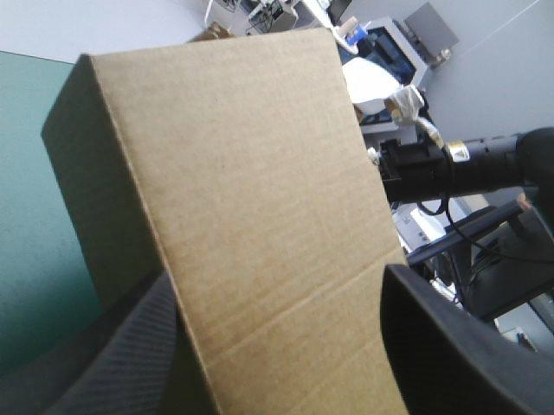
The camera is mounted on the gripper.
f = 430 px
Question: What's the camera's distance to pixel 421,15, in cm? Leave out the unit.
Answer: 172.7

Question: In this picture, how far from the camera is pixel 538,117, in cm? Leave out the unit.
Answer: 162.1

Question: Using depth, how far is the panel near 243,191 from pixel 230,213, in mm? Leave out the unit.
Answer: 9

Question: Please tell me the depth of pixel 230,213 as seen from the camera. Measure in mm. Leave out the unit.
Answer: 132

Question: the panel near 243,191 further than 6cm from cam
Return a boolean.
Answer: true

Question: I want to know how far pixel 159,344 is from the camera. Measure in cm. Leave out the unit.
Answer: 10.5

